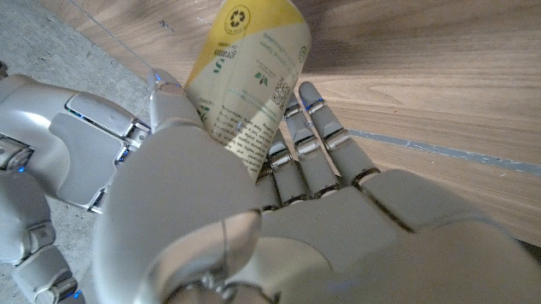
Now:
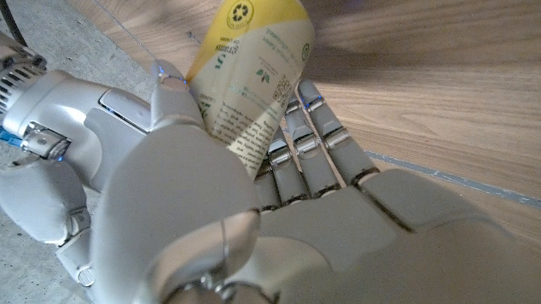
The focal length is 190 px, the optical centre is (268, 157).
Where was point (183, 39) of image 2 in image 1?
[156, 29]
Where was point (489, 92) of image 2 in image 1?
[440, 56]
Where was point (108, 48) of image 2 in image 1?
[83, 45]
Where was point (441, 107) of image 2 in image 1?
[402, 75]
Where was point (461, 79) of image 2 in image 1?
[414, 45]
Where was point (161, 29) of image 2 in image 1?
[134, 20]
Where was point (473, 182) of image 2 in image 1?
[440, 148]
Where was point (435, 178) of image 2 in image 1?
[409, 149]
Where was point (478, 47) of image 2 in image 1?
[424, 11]
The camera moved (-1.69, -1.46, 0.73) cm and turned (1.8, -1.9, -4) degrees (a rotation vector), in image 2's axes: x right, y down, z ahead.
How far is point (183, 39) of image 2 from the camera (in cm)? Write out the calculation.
In image 1: (156, 29)
Lens distortion: small, but non-square pixels can throw off triangulation
Estimated depth ≈ 31.6 cm
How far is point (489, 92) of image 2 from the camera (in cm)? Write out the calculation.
In image 1: (440, 56)
Lens distortion: small, but non-square pixels can throw off triangulation
Estimated depth ≈ 13.4 cm
